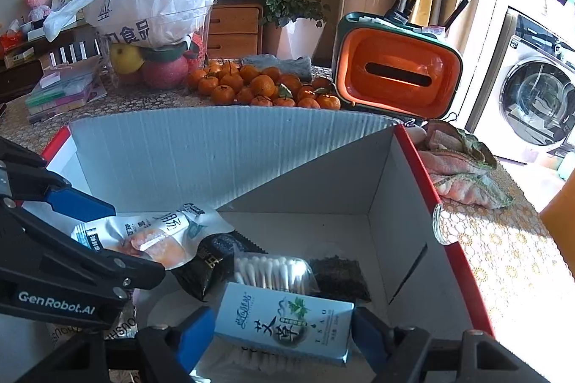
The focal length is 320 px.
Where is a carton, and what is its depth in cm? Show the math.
Position in the image: (287, 322)
Endpoints: (279, 353), (289, 292)
Span in the image = sqrt((289 - 279)^2 + (353 - 292)^2) = 62 px
True span ≈ 2.9 cm
Depth = focal length * true span / span in the image = 320 * 2.9 / 62 = 15.0 cm
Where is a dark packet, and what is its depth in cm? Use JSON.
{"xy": [340, 278], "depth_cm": 21.4}
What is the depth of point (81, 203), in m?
0.177
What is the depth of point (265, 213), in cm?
29.3
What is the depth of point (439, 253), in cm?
16.2
